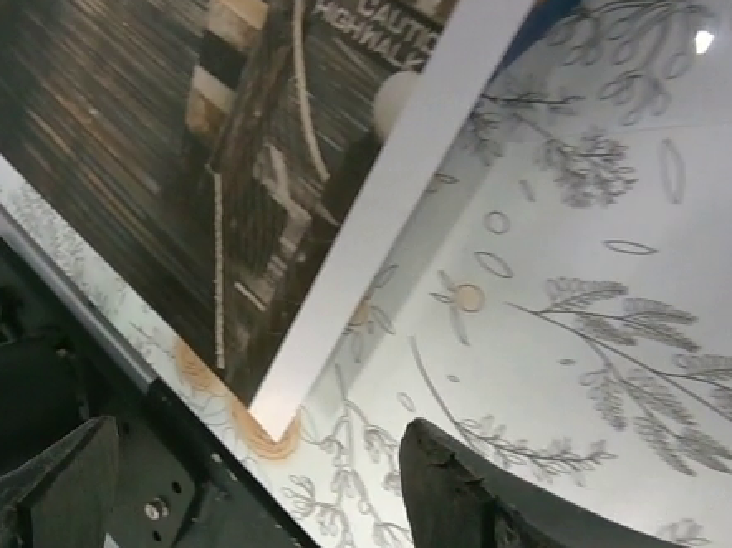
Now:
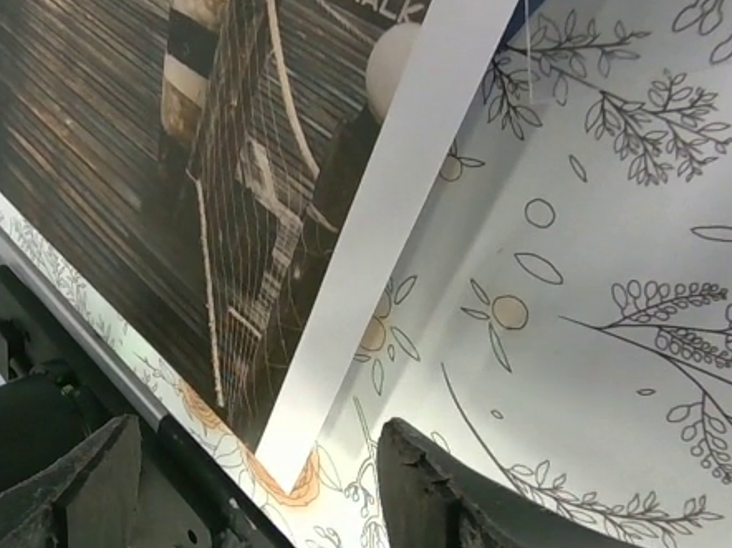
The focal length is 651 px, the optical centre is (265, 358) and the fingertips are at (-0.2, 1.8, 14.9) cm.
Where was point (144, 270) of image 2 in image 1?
[157, 247]
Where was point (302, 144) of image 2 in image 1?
[315, 154]
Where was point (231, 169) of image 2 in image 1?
[249, 168]
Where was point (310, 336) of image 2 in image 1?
[307, 311]
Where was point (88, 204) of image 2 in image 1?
[106, 186]
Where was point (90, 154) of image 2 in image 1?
[112, 142]
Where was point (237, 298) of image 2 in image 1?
[244, 276]
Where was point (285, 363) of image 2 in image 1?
[283, 332]
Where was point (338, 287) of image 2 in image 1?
[335, 271]
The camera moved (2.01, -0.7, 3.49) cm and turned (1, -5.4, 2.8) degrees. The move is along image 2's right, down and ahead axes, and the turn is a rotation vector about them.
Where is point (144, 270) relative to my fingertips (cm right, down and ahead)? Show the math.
In image 1: (157, 247)
Lens distortion: small
With the camera's turn undone = (157, 247) rotated by (-1, 5.4, -2.8) degrees = (215, 264)
Parallax in x = 215 - 144 = 71 px
Pixels from centre = 215 - 265 = -50 px
Depth = (focal length × move right - pixels from centre × move ahead) / parallax = (651 × 2.01 - (-50) × 3.49) / 71 = (1308.51 - (-174.5)) / 71 = 1483.01 / 71 = 20.9 cm
Right of the camera = (x - centre x) × depth / focal length = (144 - 265) × 20.9 / 651 = -3.9 cm
Down from the camera = (y - centre y) × depth / focal length = (270 - 358) × 20.9 / 651 = -2.8 cm
From the fingertips = (right, down, depth) - fingertips = (-3.9, -2.8, 20.9) - (-0.2, 1.8, 14.9) = (-3.7, -4.6, 6.0) cm
Between the fingers? no
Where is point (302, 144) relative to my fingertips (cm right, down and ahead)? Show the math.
In image 1: (315, 154)
Lens distortion: small
With the camera's turn undone = (315, 154) rotated by (-1, 5.4, -2.8) degrees = (367, 161)
Parallax in x = 367 - 302 = 65 px
Pixels from centre = 367 - 265 = 102 px
Depth = (focal length × move right - pixels from centre × move ahead) / parallax = (651 × 2.01 - 102 × 3.49) / 65 = (1308.51 - 355.98) / 65 = 952.53 / 65 = 14.7 cm
Right of the camera = (x - centre x) × depth / focal length = (302 - 265) × 14.7 / 651 = 0.8 cm
Down from the camera = (y - centre y) × depth / focal length = (144 - 358) × 14.7 / 651 = -4.8 cm
From the fingertips = (right, down, depth) - fingertips = (0.8, -4.8, 14.7) - (-0.2, 1.8, 14.9) = (1.0, -6.6, -0.2) cm
Between the fingers? no
